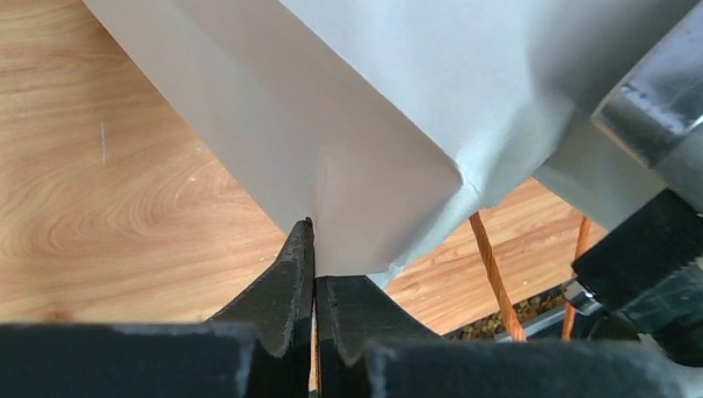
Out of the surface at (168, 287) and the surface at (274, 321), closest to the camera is the surface at (274, 321).
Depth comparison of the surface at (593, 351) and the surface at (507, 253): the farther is the surface at (507, 253).
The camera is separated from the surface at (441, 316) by 0.448m.
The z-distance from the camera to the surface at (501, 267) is 0.474m.
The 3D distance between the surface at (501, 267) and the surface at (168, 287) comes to 0.302m.
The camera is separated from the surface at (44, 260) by 0.265m.
